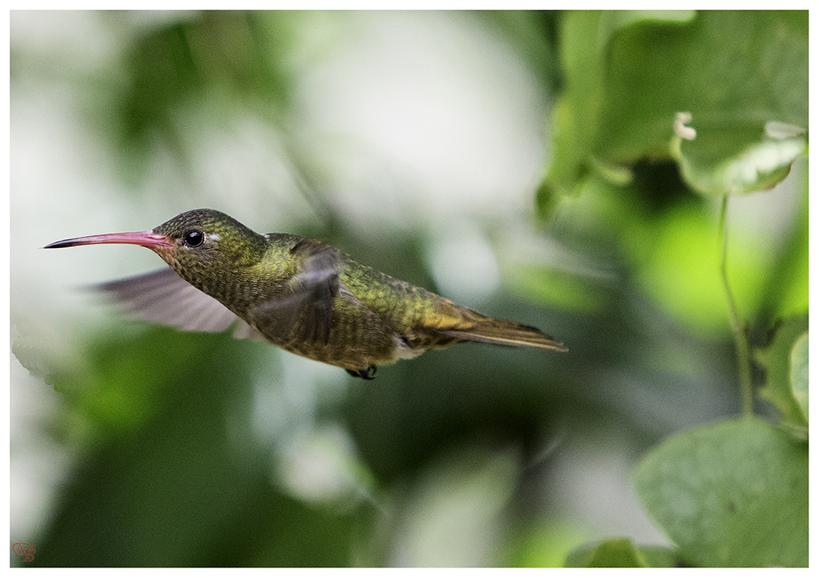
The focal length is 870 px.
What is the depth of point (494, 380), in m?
0.209
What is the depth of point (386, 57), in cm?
22.6
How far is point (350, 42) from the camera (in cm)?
22.1
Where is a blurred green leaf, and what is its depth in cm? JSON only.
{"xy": [673, 82], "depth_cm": 18.0}
